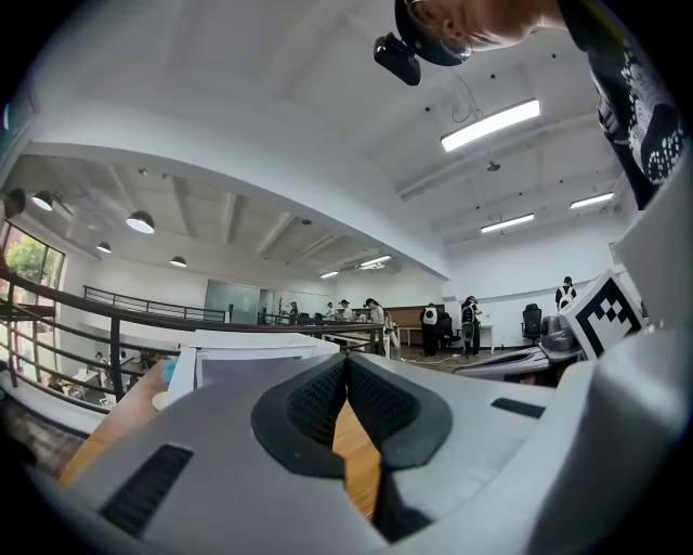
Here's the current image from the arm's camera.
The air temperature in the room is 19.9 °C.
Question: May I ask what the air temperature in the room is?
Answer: 19.9 °C

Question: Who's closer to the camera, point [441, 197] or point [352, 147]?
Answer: point [352, 147]

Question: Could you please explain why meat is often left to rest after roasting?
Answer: Resting helps the meat keep more of its juices when it is sliced.

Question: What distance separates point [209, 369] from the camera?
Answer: 0.29 m

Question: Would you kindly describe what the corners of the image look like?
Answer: Dark, with fisheye vignetting

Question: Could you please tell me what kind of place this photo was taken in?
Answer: A large indoor workspace

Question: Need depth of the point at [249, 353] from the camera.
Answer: 0.36 m

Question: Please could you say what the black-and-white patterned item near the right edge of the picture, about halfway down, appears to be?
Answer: A square fiducial marker

